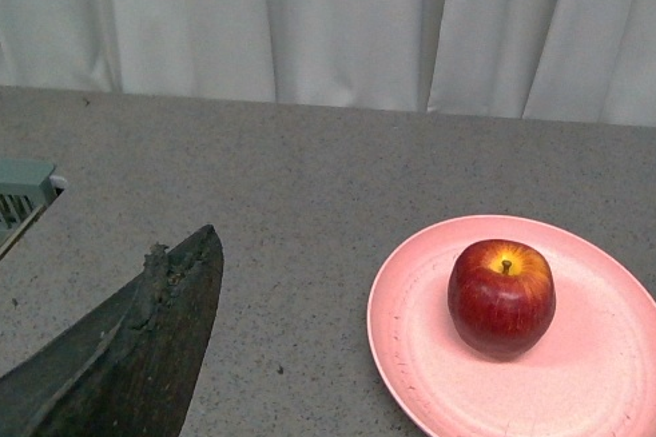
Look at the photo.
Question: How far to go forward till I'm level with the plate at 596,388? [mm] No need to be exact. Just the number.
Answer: 162

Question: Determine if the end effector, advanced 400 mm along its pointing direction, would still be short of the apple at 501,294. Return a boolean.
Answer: False

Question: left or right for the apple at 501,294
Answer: right

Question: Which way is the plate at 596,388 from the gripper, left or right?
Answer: right

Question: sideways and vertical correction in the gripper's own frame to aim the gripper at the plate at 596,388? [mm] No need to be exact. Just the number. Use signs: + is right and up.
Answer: [138, -273]

